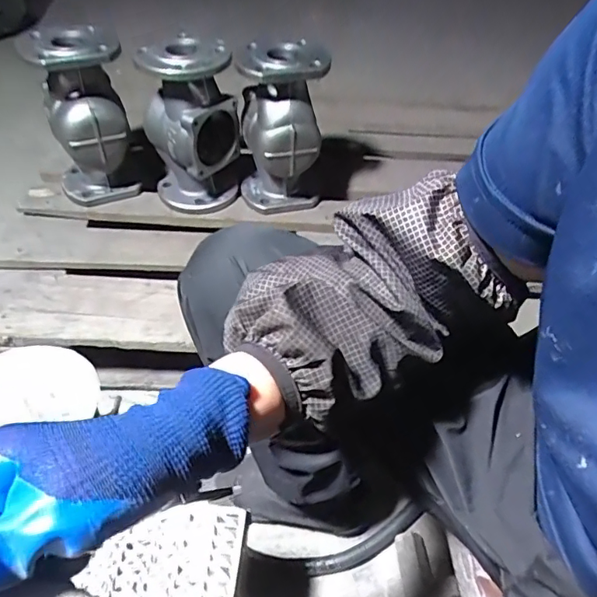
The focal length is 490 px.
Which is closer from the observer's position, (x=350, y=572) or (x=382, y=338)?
(x=382, y=338)

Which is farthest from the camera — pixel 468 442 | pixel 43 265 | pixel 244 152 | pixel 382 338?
pixel 244 152

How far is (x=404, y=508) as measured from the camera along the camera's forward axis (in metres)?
0.70

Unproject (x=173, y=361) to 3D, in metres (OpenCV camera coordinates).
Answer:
(-0.213, 0.108, 0.841)

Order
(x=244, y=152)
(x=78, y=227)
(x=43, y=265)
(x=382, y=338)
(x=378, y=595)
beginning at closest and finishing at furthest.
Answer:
(x=382, y=338) < (x=378, y=595) < (x=43, y=265) < (x=78, y=227) < (x=244, y=152)

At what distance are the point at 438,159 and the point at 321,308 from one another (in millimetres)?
878

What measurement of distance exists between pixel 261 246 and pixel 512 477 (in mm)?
260

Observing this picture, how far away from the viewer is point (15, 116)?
94.3cm

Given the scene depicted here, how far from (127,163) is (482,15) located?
1.00 meters

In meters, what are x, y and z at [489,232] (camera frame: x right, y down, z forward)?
(0.106, -0.037, 0.273)

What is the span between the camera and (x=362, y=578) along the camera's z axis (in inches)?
25.69

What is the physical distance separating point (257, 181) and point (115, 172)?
0.880ft

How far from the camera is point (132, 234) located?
91.6 centimetres

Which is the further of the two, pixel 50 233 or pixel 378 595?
pixel 50 233

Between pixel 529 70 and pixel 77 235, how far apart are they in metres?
1.22

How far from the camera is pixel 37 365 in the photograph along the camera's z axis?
569mm

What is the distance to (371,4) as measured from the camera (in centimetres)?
119.4

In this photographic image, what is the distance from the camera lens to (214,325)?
41.1cm

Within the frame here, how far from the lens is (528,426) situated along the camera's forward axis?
36.3 cm

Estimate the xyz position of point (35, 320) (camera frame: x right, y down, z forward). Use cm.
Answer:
(-40.1, 3.4, 75.0)

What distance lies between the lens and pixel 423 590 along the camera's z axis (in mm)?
641

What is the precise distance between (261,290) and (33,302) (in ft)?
1.98
